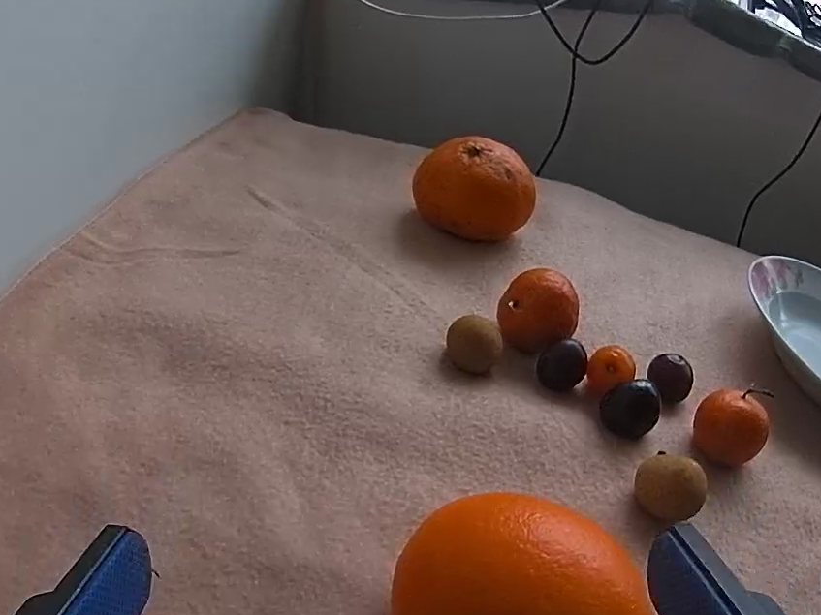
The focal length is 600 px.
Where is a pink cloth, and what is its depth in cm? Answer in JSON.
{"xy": [216, 412], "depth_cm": 22.1}
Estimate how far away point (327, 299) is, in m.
0.286
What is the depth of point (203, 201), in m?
0.334
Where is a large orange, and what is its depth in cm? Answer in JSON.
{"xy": [523, 614], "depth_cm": 12.4}
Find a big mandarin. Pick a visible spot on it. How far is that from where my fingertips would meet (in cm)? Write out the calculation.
Where the fingertips would meet: pixel (398, 512), depth ≈ 13.1 cm
Big mandarin: pixel (473, 189), depth ≈ 32.7 cm
Ahead = object depth - fingertip depth = 32.7 - 13.1 = 19.6 cm
Right of the fingertips ≈ 4.2 cm
Down from the fingertips ≈ -13.0 cm
Distance = √(ahead² + right² + down²) = √(19.6² + 4.2² + (-13.0)²) = 23.9 cm
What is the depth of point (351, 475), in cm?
21.2
